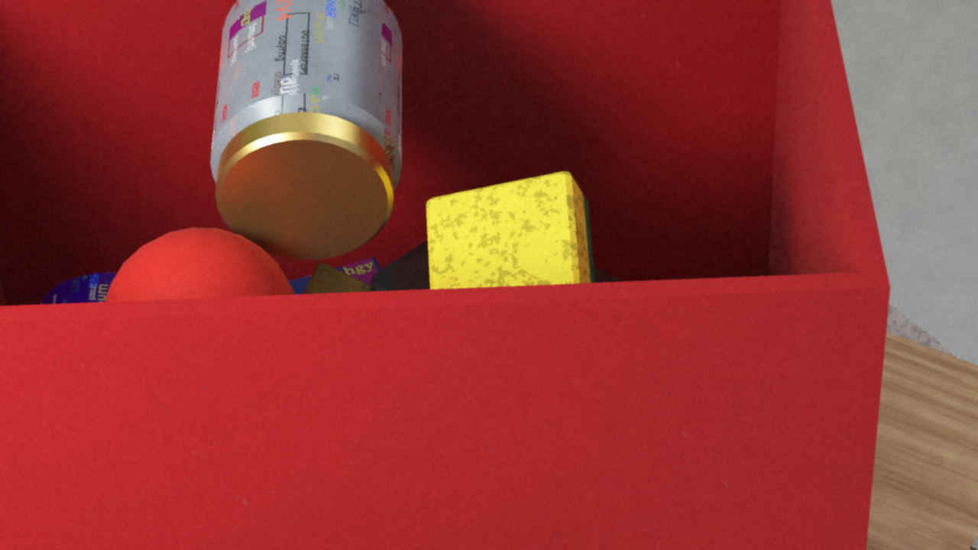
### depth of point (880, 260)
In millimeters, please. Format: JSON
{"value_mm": 752}

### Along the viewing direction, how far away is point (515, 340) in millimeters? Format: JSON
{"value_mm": 757}

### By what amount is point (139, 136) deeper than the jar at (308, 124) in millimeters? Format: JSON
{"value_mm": 176}

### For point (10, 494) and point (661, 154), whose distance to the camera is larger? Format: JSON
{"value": "point (661, 154)"}

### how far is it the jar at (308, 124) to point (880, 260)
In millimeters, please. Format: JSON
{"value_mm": 222}

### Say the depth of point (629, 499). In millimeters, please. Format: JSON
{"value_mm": 809}

